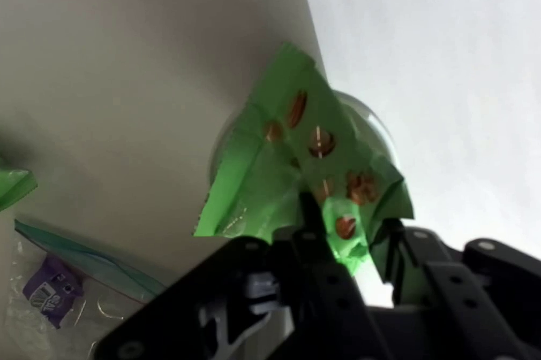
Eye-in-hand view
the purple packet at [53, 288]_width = 4.2cm
